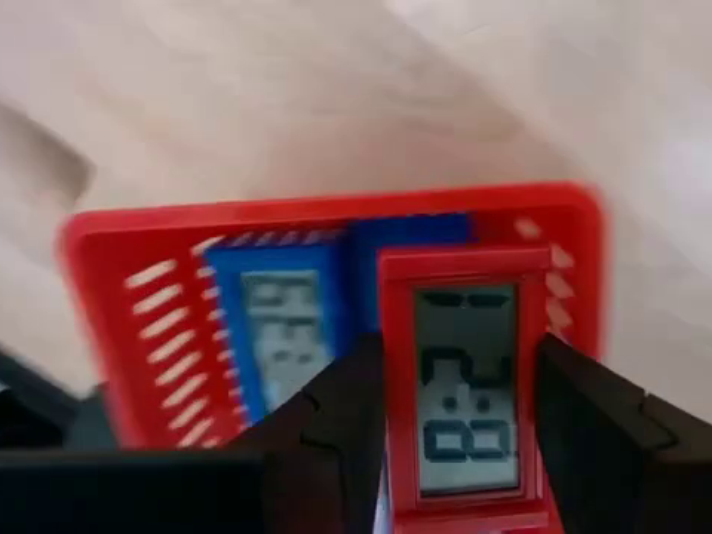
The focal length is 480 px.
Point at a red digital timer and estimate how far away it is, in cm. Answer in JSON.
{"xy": [463, 319], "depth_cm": 9.4}
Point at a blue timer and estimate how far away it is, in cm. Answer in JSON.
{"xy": [279, 282], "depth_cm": 11.7}
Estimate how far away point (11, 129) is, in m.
0.158
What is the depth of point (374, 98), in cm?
14.2
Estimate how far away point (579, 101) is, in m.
0.137
